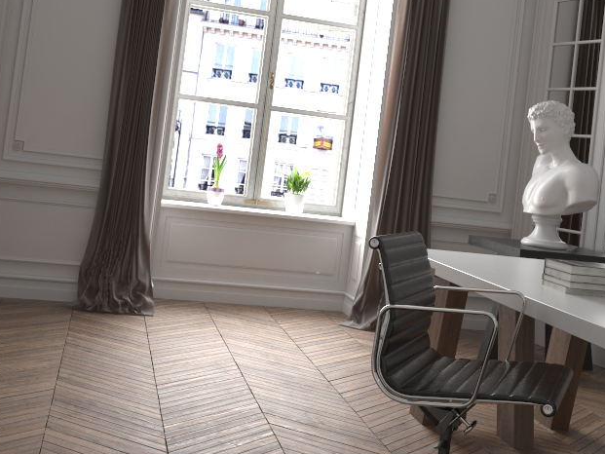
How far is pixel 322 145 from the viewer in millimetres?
9704

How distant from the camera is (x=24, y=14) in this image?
5.63 metres

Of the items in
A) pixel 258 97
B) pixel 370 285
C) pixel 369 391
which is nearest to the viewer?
pixel 369 391

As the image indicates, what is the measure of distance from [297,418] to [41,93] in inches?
120

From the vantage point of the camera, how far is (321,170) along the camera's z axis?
9.73m

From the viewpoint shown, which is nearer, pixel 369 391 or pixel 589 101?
pixel 369 391

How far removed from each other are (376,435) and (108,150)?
2.89 metres

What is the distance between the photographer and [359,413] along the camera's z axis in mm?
4045

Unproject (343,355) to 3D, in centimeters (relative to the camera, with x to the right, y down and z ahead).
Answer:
(24, 75, 519)

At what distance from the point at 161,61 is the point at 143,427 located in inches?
114

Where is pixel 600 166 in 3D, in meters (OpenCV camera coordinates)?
(2.01, -0.41, 5.71)

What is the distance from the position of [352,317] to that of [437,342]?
2.31m

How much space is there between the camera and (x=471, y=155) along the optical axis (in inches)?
252

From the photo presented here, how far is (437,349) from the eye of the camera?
3.87 m

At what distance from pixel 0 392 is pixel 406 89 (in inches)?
137

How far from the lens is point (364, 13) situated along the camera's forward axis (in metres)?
6.81

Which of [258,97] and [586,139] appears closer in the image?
[586,139]

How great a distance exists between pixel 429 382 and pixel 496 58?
14.1 feet

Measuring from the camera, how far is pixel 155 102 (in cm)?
575

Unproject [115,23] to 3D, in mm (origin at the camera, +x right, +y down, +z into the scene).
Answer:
(-1264, -1370, 5765)

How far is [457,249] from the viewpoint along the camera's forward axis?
6.45m

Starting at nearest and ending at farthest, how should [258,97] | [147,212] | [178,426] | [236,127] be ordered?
[178,426] < [147,212] < [258,97] < [236,127]

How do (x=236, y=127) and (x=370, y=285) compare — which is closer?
(x=370, y=285)
